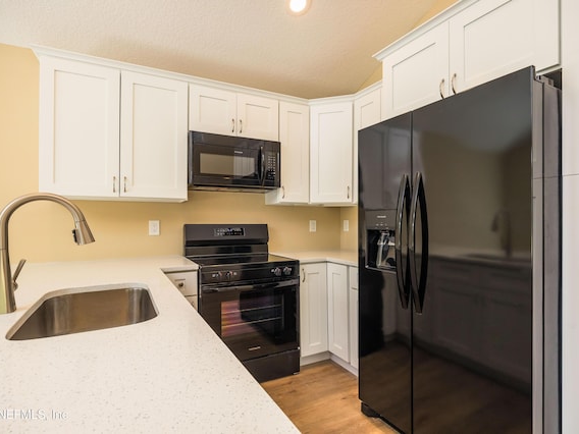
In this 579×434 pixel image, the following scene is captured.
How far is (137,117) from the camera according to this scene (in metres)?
2.16

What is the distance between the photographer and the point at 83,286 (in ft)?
4.44

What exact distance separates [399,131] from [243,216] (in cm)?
163

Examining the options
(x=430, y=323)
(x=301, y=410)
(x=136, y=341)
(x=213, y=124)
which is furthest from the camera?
(x=213, y=124)

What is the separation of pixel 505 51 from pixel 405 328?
1387 millimetres

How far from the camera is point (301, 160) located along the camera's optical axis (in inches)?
109

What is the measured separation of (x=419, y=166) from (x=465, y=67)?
1.79 ft

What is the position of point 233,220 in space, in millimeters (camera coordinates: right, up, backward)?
(-509, -33, -2805)

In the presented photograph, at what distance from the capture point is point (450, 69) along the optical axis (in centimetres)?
162

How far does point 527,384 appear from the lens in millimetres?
1135

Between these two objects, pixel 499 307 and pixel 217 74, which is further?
pixel 217 74

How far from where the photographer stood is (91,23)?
79.6 inches

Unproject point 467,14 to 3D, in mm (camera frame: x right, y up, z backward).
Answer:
(873, 994, -1534)

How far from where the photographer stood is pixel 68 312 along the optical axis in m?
1.31

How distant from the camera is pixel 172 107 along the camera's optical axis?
227cm

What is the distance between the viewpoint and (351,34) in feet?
8.35

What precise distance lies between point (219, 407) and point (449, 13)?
6.53ft

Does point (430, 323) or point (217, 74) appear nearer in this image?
point (430, 323)

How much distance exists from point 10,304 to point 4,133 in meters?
1.72

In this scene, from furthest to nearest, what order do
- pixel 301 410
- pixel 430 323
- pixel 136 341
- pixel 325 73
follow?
pixel 325 73 → pixel 301 410 → pixel 430 323 → pixel 136 341

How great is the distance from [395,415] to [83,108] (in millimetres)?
2668

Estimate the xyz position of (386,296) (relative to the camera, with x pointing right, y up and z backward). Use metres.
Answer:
(0.54, -0.45, -1.74)

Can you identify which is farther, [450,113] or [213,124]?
[213,124]
